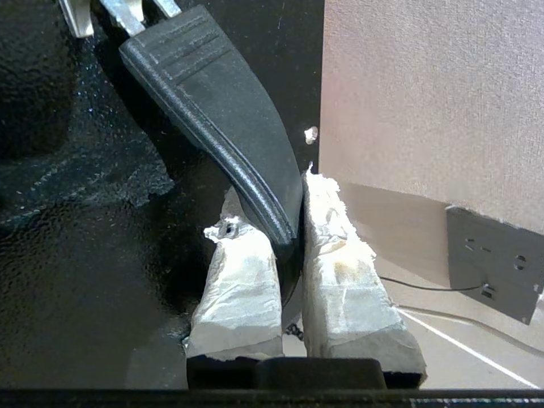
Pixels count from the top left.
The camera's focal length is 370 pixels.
the point at x=515, y=358 camera depth: 57.3 centimeters
depth reading for the point at x=426, y=68: 27.5 centimeters
the point at x=479, y=143 to the point at x=515, y=358 dist: 44.4 centimeters
lens-to-point at x=453, y=305 distance: 55.0 centimeters
the point at x=393, y=124 depth value: 33.7 centimeters
farther from viewpoint the point at x=405, y=236 vs the point at x=489, y=94: the point at x=405, y=236
distance camera to the point at x=479, y=143: 30.1 centimeters
